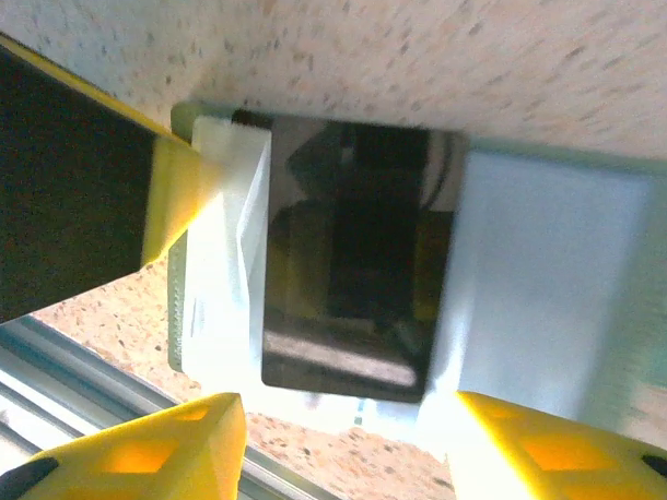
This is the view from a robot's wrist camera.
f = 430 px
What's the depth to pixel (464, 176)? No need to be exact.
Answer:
around 12 cm
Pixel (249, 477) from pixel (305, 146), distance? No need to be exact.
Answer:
around 15 cm
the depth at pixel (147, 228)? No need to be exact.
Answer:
around 11 cm
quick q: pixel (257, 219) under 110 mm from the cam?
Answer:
nope
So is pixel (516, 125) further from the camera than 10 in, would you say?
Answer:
nope
